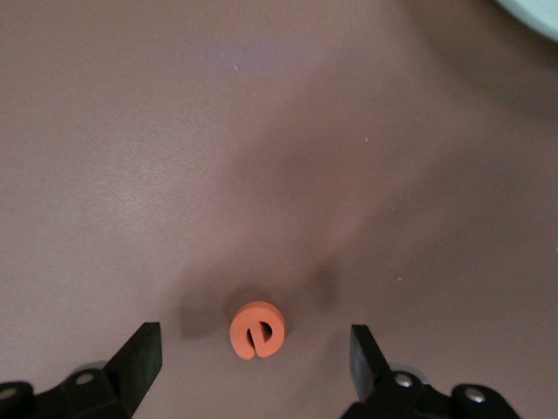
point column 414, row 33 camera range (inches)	5.6
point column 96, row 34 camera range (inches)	5.7
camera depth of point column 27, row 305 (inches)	6.4
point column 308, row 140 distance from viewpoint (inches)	5.9
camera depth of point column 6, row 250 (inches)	6.3
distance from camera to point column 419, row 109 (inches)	5.8
